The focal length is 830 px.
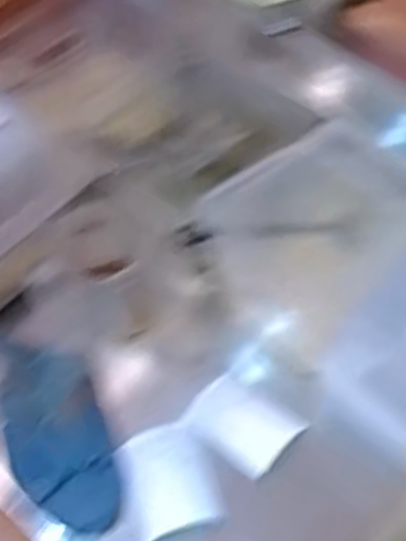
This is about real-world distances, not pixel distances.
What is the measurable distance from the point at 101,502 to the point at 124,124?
0.307 metres

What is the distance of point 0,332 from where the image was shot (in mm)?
714

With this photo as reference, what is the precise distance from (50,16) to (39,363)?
0.326 meters

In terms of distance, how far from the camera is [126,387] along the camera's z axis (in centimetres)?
68.8

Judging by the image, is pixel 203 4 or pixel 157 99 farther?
pixel 203 4

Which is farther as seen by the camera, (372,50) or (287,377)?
(372,50)

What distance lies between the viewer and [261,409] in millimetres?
617

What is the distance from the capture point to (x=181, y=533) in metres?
0.584

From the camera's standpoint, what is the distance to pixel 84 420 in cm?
63.2

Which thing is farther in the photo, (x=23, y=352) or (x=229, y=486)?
(x=23, y=352)

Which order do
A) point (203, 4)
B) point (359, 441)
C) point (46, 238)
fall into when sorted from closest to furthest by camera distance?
point (359, 441), point (46, 238), point (203, 4)

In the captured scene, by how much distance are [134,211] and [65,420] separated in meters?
0.172

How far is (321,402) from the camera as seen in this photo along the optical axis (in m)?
0.613

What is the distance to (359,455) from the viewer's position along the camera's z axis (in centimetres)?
59.0

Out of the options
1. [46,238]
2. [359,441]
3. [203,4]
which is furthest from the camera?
[203,4]

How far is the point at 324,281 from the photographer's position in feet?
2.010

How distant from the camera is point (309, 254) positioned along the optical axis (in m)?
0.619

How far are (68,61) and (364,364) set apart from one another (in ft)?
1.205

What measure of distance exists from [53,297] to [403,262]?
0.985 ft

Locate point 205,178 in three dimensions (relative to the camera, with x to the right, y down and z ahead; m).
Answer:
(0.003, -0.071, 0.652)

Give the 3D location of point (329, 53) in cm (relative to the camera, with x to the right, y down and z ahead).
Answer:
(10.8, -18.4, 70.1)

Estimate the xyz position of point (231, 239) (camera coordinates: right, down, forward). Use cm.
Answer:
(2.1, -2.3, 61.3)

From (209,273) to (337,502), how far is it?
8.72 inches
